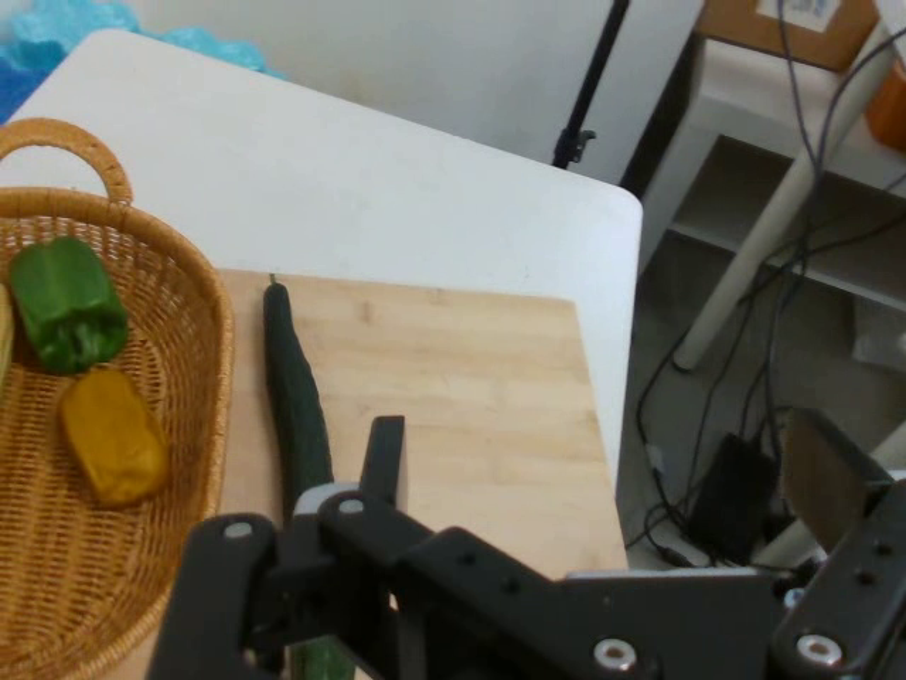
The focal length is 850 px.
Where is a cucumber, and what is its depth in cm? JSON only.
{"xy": [297, 475], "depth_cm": 56.9}
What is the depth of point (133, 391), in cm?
55.0
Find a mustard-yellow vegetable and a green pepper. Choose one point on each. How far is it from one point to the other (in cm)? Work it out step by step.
Mustard-yellow vegetable: at (118, 442), depth: about 52.8 cm
Green pepper: at (71, 308), depth: about 56.7 cm
Offset across the image: about 9.6 cm
Depth offset = 56.7 - 52.8 = 3.9 cm
Distance = sqrt(offset across the image^2 + depth offset^2) = sqrt(9.6^2 + 3.9^2) = 10.4 cm
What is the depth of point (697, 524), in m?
1.29
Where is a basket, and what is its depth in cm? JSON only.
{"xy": [87, 570], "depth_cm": 51.6}
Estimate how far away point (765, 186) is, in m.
1.71
